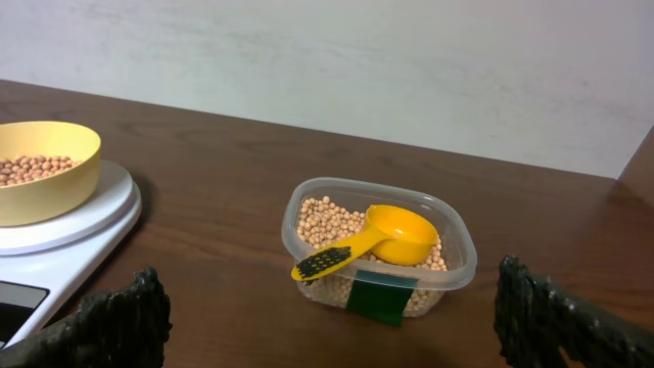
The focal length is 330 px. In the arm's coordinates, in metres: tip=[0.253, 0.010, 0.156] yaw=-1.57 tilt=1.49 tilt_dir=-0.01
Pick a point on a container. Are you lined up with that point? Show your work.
Container: at (353, 194)
Where the gripper would land if lowered vertically: below the image
Gap right in the image ≈ 0.040 m
Gap up in the image ≈ 0.219 m
Image right, in the arm's axes = (cos(yaw), sin(yaw)) = (cos(-1.57), sin(-1.57)) = (0.001, -1.000)
Image up, in the arm's axes = (-sin(yaw), cos(yaw)) = (1.000, 0.001)
Move = gap right * image right + gap up * image up = 0.040 * (0.001, -1.000) + 0.219 * (1.000, 0.001) = (0.219, -0.040) m
Target = tip + move = (0.253, 0.010) + (0.219, -0.040) = (0.472, -0.030) m
Distance to move = sqrt(0.219^2 + (-0.040)^2) = 0.223 m
Lined up (within 0.02 m)? 0.223 >= 0.02, so no
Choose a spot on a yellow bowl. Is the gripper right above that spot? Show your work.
Yellow bowl: at (35, 200)
Where the gripper would land if lowered vertically: below the image
Gap right in the image ≈ -0.211 m
Gap up in the image ≈ 0.143 m
Image right, in the arm's axes = (cos(yaw), sin(yaw)) = (cos(-1.57), sin(-1.57)) = (0.001, -1.000)
Image up, in the arm's axes = (-sin(yaw), cos(yaw)) = (1.000, 0.001)
Move = gap right * image right + gap up * image up = -0.211 * (0.001, -1.000) + 0.143 * (1.000, 0.001) = (0.143, 0.211) m
Target = tip + move = (0.253, 0.010) + (0.143, 0.211) = (0.396, 0.221) m
Distance to move = sqrt(0.143^2 + 0.211^2) = 0.255 m
Lined up (within 0.02 m)? 0.255 >= 0.02, so no
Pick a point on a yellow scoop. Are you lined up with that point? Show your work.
Yellow scoop: at (399, 234)
Where the gripper would land if lowered vertically: below the image
Gap right in the image ≈ 0.077 m
Gap up in the image ≈ 0.163 m
Image right, in the arm's axes = (cos(yaw), sin(yaw)) = (cos(-1.57), sin(-1.57)) = (0.001, -1.000)
Image up, in the arm's axes = (-sin(yaw), cos(yaw)) = (1.000, 0.001)
Move = gap right * image right + gap up * image up = 0.077 * (0.001, -1.000) + 0.163 * (1.000, 0.001) = (0.163, -0.077) m
Target = tip + move = (0.253, 0.010) + (0.163, -0.077) = (0.416, -0.067) m
Distance to move = sqrt(0.163^2 + (-0.077)^2) = 0.180 m
Lined up (within 0.02 m)? 0.180 >= 0.02, so no
